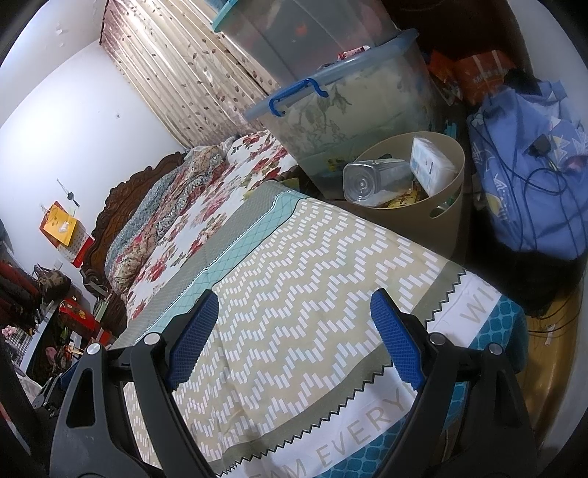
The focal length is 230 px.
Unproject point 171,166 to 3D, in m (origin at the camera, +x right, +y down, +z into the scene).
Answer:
(-1.346, -0.779, 2.153)

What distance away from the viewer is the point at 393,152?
1.337 ft

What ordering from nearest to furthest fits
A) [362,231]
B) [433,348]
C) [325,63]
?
[433,348] → [362,231] → [325,63]

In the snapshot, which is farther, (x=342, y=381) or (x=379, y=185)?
(x=379, y=185)

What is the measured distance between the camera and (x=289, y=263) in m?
0.310

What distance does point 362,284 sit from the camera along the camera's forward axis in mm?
220

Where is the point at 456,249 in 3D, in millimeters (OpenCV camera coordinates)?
(339, 24, 383)

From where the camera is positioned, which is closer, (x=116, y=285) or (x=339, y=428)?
(x=339, y=428)

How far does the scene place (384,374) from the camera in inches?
5.69

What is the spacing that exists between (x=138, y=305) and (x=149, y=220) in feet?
3.575

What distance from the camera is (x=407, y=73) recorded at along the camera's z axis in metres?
0.335

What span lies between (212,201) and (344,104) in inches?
35.19

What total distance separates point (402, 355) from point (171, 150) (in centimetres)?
275.2

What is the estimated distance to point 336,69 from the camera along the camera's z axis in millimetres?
331

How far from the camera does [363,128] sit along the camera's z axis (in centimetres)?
44.2

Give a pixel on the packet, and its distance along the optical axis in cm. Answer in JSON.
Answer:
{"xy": [428, 165], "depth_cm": 28.3}

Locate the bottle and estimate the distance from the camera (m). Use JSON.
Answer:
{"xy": [374, 180], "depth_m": 0.279}

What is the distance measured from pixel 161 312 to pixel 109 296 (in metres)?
1.715

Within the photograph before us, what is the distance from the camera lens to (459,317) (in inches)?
5.39
